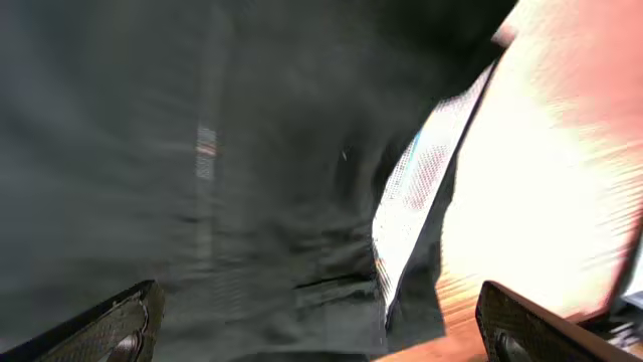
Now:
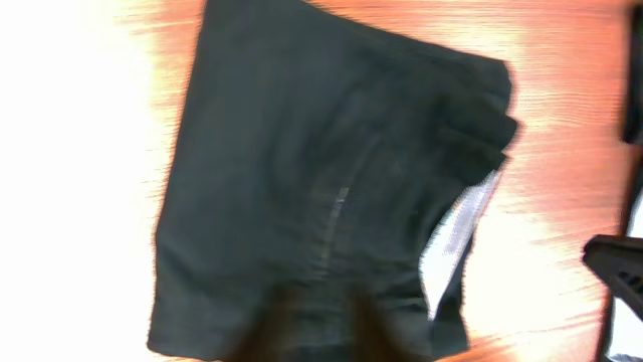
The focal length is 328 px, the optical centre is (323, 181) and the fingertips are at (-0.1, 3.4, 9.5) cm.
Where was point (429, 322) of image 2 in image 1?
[383, 309]
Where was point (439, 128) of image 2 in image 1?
out of view
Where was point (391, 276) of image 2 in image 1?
[322, 253]
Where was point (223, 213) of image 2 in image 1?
out of view
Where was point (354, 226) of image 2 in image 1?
[244, 188]
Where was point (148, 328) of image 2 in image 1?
out of view
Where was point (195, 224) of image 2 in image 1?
out of view
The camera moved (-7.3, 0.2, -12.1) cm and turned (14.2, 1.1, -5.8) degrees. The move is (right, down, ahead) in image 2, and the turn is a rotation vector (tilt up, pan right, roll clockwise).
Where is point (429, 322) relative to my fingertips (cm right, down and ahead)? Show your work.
In image 1: (383, 309)
Lens distortion: small
Corrected for the turn = (383, 309) rotated by (-14.2, -1.1, 5.8) degrees = (365, 421)
Parallax in y = 421 - 322 = 99 px
Pixels from centre = 421 - 181 = 240 px
Depth = (focal length * move down - pixels from centre * move ahead) / parallax = (328 * 0.2 - 240 * (-12.1)) / 99 = (65.6 - (-2904)) / 99 = 2969.6 / 99 = 30.0 cm
Right of the camera = (x - centre x) * depth / focal length = (429 - 323) * 30.0 / 328 = 9.7 cm
Down from the camera = (y - centre y) * depth / focal length = (322 - 181) * 30.0 / 328 = 12.9 cm
From the fingertips = (right, down, depth) - fingertips = (9.7, 12.9, 30.0) - (-0.1, 3.4, 9.5) = (9.8, 9.5, 20.5) cm
Between the fingers? no
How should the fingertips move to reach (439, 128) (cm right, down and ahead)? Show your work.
In image 1: out of view, so can't triangulate
Depth: about 28.0 cm
Right of the camera = (x - centre x) * depth / focal length = (439 - 323) * 28.0 / 328 = 9.9 cm
Down from the camera = (y - centre y) * depth / focal length = (128 - 181) * 28.0 / 328 = -4.5 cm
From the fingertips = (right, down, depth) - fingertips = (9.9, -4.5, 28.0) - (-0.1, 3.4, 9.5) = (10.0, -7.9, 18.5) cm
Between the fingers? no
